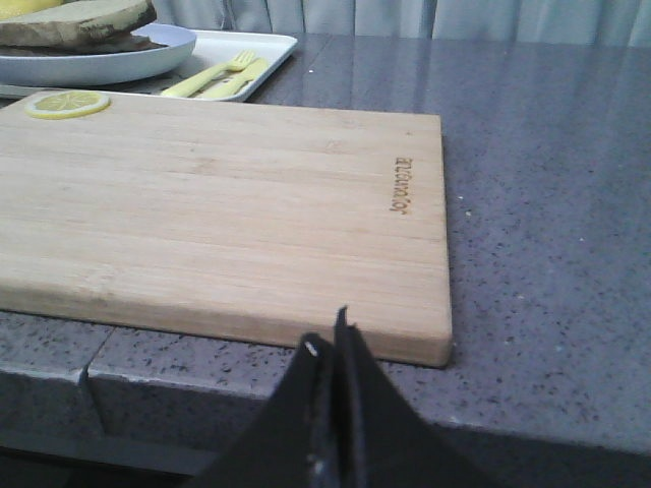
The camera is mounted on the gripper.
What's the length of the vector from point x=55, y=182 to point x=347, y=382?
[A] 46 cm [B] 14 cm [C] 25 cm
Answer:
C
Who's farther from the camera here, point x=347, y=382 or point x=431, y=383?
[A] point x=347, y=382 [B] point x=431, y=383
Answer:
B
How much distance separates the camera from point x=516, y=178?
[A] 33 cm [B] 55 cm [C] 20 cm
Answer:
A
